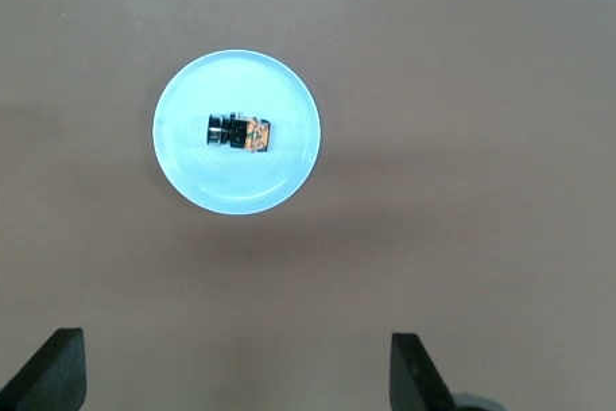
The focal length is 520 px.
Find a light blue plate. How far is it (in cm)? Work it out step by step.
Pixel: (224, 179)
Edge pixels: (152, 132), (320, 132)
Apparent size = 320 - 152 = 168 px
Actual size ≈ 18.6 cm
Distance from the camera = focal length * actual size / apparent size = 520 * 18.6 / 168 = 57.6 cm
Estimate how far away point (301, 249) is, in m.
0.626
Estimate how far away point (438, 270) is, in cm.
63.8
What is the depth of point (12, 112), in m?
0.581
